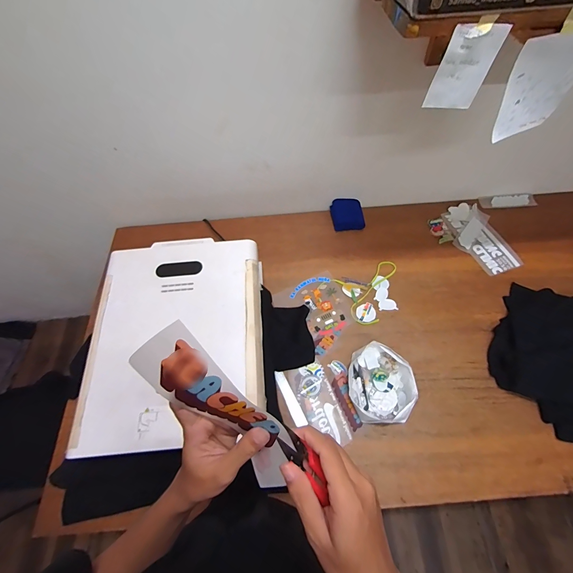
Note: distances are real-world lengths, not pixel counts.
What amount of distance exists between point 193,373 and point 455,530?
5.246ft

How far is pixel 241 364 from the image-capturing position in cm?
66.5

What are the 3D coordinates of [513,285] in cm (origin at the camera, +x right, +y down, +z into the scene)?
(71.2, -0.3, 92.0)

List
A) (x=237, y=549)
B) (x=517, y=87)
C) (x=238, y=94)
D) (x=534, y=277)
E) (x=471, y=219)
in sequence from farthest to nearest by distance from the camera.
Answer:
(x=471, y=219) > (x=534, y=277) > (x=238, y=94) > (x=517, y=87) > (x=237, y=549)

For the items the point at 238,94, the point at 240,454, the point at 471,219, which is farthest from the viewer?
the point at 471,219

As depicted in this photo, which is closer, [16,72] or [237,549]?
[237,549]

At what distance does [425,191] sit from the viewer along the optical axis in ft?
3.472

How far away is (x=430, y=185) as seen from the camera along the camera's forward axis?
104.3 centimetres

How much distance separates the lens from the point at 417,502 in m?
0.672

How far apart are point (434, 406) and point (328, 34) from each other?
99.1 centimetres

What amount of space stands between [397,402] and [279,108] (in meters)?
0.886

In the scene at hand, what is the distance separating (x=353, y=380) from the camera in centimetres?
79.2

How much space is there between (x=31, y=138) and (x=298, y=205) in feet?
3.081

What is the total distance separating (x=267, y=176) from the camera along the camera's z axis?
39.45 inches

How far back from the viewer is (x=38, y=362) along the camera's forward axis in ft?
5.612

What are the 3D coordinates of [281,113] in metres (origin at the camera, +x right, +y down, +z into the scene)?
(-0.015, -0.514, 0.870)

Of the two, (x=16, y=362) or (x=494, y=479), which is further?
(x=16, y=362)

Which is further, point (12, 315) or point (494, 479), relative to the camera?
point (12, 315)

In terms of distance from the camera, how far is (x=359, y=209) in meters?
1.063

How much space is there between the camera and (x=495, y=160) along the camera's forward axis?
1.005 metres

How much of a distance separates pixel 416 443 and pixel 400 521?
0.855 m

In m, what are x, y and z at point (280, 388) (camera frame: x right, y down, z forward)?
(-0.016, 0.277, 0.799)

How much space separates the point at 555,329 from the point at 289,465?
930mm
